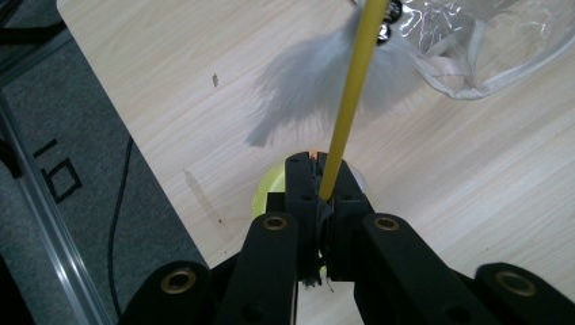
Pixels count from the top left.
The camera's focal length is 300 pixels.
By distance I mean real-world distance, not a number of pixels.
Euclidean the spot at pixel [246, 138]–the spot at pixel [124, 237] ... 0.869m.
Euclidean the spot at pixel [398, 214]–the spot at pixel [537, 118] ... 0.165m.
nearer of the spot at pixel [398, 214] and the spot at pixel [44, 289] ... The spot at pixel [398, 214].
